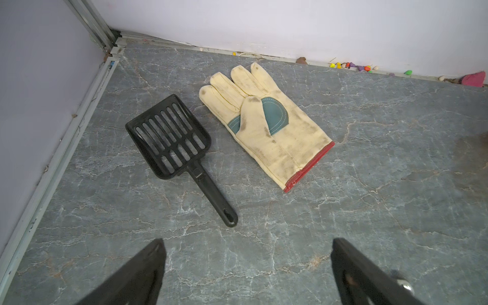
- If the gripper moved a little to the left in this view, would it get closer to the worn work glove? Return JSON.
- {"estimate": "no"}
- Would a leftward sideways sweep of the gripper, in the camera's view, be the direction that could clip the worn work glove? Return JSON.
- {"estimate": "no"}
